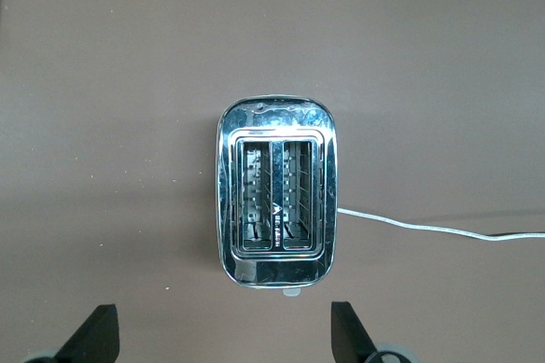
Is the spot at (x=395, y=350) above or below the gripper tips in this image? below
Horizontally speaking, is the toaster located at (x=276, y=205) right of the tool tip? yes
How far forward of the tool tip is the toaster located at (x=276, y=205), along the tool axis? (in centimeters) 29.7 centimeters
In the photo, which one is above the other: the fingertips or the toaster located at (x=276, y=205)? the toaster located at (x=276, y=205)
